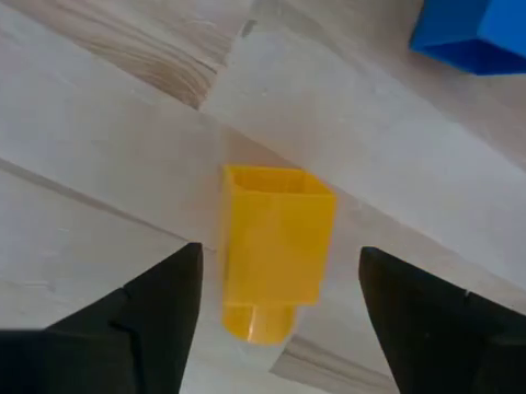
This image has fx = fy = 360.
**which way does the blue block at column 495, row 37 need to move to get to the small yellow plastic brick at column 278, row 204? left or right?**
left

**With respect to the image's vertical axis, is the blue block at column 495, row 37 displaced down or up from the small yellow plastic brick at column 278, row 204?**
up

